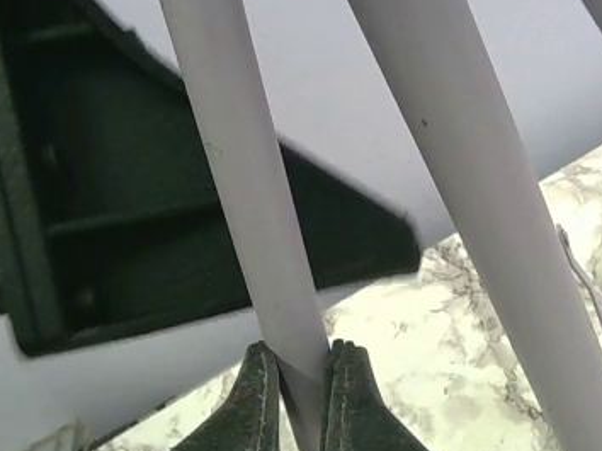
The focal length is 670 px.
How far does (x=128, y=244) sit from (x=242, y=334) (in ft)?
1.62

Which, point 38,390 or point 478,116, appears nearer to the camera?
point 478,116

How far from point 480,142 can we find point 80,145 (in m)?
0.08

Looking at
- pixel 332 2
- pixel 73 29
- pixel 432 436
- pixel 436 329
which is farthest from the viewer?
pixel 332 2

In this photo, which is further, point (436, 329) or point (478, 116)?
point (436, 329)

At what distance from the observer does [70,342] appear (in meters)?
0.13

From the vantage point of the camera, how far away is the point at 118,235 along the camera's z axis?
14.4cm

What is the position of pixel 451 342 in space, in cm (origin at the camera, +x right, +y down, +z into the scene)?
(10.4, 8.1, 45.0)

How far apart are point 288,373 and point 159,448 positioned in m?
0.43

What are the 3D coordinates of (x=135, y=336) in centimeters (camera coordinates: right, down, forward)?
(-3.5, 2.3, 14.1)

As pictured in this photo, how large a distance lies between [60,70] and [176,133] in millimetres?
27

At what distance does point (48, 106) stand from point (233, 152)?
0.05 m

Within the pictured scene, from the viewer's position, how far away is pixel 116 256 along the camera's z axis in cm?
14.4

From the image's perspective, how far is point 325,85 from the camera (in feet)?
1.91

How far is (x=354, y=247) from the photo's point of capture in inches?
5.89

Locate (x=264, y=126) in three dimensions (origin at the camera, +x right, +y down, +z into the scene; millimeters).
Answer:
(-6, -17, 117)

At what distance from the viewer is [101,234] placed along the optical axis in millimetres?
143

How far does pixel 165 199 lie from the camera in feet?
0.48

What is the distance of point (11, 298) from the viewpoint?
0.13 metres

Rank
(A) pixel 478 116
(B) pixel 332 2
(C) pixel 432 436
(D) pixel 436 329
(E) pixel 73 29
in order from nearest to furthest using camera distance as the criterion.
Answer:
(A) pixel 478 116 → (E) pixel 73 29 → (C) pixel 432 436 → (D) pixel 436 329 → (B) pixel 332 2

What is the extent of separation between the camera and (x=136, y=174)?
0.15m

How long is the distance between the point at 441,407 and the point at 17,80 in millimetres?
329

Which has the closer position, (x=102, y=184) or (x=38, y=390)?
(x=102, y=184)
